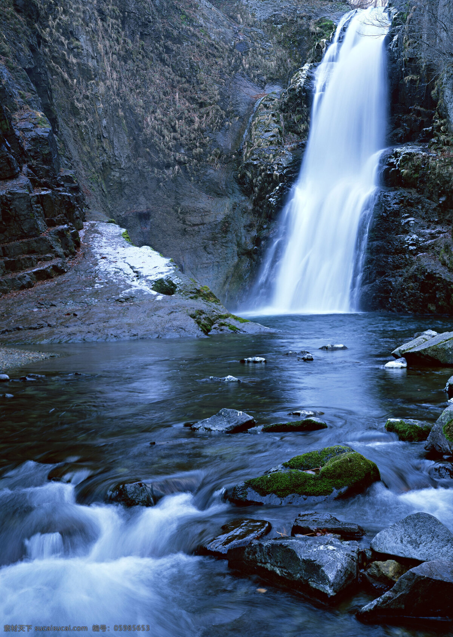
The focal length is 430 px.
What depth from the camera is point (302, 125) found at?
99.3 feet

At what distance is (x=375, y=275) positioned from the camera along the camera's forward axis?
2262cm

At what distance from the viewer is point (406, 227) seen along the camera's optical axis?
22.3 m

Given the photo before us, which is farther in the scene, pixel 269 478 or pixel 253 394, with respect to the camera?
pixel 253 394

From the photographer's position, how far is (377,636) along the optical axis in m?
2.10

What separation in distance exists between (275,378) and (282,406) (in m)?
1.93

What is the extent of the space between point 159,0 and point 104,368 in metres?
36.0

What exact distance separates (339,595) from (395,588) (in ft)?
1.07

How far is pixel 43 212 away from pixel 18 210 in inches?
59.4

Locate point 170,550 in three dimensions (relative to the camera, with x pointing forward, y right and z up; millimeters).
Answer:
(3154, -408, -1706)

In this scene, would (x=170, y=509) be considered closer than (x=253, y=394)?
Yes

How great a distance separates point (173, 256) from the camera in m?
30.0

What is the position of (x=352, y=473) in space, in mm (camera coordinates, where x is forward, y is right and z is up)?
(3576, 1049, -1294)

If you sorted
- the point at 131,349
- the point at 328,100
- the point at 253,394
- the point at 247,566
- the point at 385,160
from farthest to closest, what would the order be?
the point at 328,100 > the point at 385,160 > the point at 131,349 > the point at 253,394 > the point at 247,566

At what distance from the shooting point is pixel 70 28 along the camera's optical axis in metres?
27.3

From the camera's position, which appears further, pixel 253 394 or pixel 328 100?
pixel 328 100

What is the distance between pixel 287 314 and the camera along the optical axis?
74.7 ft

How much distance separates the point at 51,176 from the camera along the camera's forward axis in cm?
2045

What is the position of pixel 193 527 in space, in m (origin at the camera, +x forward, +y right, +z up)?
(3.30, -0.25, -1.60)

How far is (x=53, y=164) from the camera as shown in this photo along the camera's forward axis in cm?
2081

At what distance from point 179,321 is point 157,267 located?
4016 mm

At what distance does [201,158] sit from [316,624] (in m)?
32.7

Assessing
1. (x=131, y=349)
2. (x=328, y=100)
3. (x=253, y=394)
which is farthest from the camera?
(x=328, y=100)
